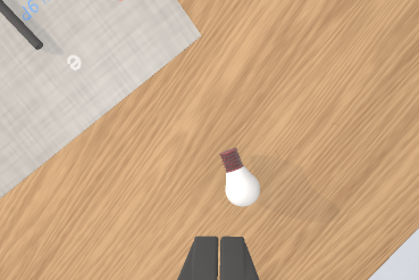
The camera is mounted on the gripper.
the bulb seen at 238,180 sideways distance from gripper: Right: 1.2 centimeters.
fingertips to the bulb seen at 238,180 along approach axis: 11.7 centimeters.
